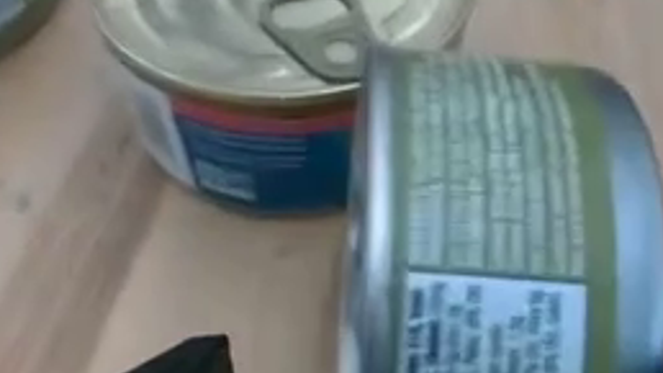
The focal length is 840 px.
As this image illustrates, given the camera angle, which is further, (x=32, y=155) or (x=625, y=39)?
(x=625, y=39)

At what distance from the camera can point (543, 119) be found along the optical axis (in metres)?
0.107

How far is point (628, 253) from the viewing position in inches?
3.79

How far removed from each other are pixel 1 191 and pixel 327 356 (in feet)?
0.293

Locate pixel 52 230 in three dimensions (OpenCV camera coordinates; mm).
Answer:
(-63, 10, 197)

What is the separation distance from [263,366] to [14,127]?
95 mm

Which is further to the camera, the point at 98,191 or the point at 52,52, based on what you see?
the point at 52,52

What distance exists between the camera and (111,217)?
19.9 cm

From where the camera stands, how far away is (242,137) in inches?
6.94

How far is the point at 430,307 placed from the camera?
0.093 metres

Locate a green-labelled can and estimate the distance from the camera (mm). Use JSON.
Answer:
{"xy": [492, 340], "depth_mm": 92}

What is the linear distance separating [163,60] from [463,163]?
0.293ft

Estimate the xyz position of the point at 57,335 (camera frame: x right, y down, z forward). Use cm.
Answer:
(-5.7, 3.2, 17.9)

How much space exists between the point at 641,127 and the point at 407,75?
0.109 ft

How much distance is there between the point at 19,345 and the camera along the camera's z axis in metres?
0.178

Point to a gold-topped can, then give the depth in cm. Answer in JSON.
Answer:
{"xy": [276, 14], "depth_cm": 18.0}

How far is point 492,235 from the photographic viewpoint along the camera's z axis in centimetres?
9.6

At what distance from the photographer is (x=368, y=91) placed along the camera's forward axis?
0.112 metres
